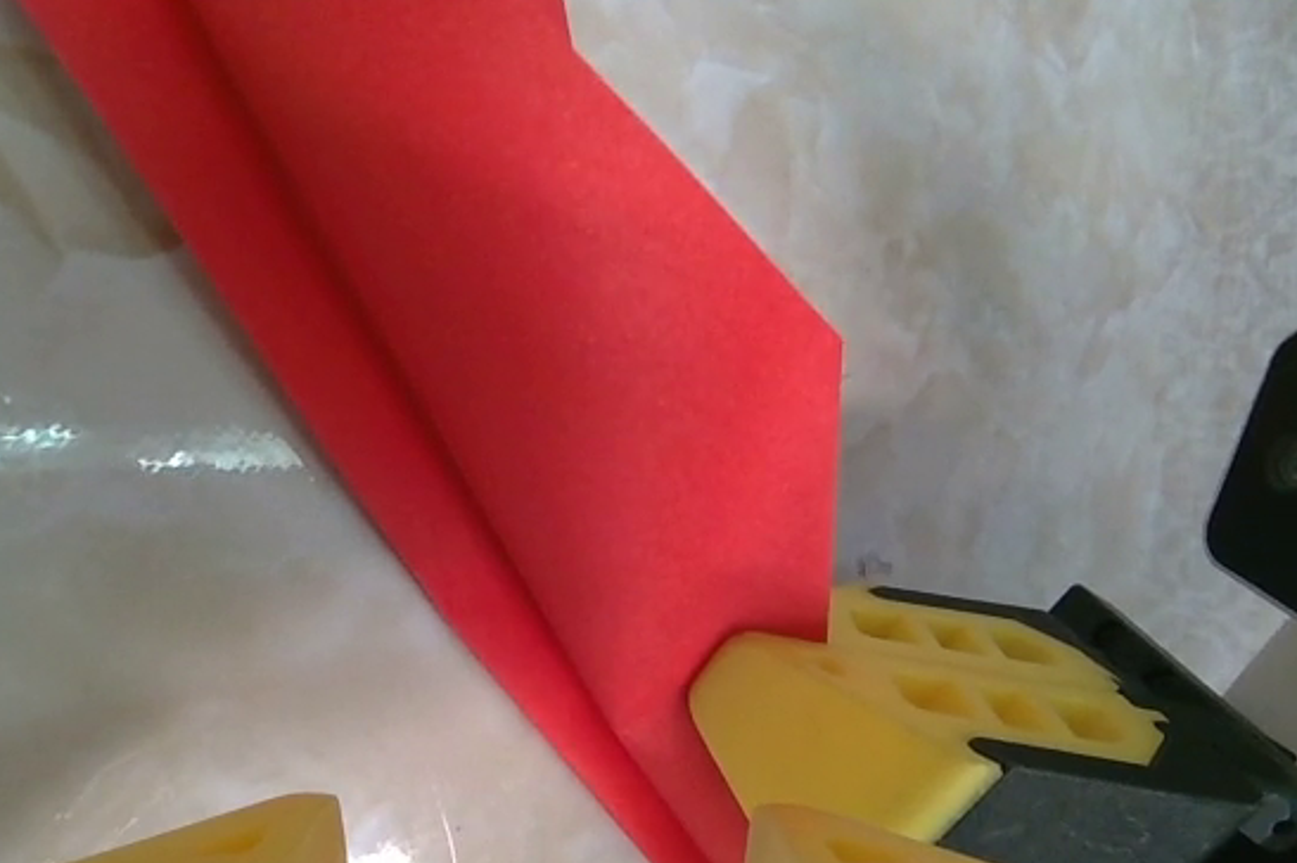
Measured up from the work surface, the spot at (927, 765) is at 5.6 centimeters.
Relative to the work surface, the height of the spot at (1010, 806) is 6.3 centimeters.
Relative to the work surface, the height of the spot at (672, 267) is 3.4 centimeters.
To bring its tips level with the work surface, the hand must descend 4.0 centimeters.
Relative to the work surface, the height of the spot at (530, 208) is 2.6 centimeters.
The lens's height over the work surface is 10.8 centimeters.
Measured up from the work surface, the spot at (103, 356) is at 0.0 centimeters.
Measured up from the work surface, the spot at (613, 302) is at 2.9 centimeters.
